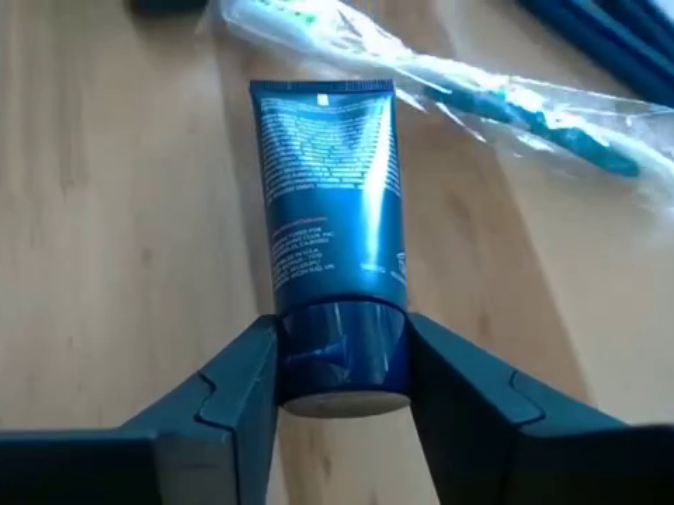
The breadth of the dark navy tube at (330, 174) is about 3 centimeters.
